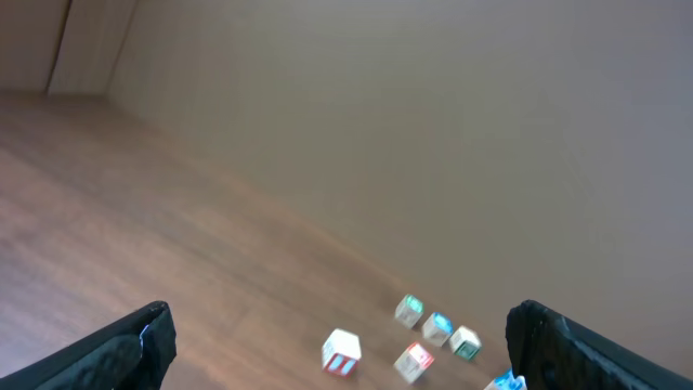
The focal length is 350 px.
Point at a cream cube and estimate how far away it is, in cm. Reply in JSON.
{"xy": [436, 329], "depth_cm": 51.7}
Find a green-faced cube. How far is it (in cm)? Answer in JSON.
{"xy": [409, 308], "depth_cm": 52.2}
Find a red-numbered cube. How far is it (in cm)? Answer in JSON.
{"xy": [340, 347], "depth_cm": 36.8}
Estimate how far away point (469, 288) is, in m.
0.645
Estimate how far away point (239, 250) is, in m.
0.470
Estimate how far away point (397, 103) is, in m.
0.583
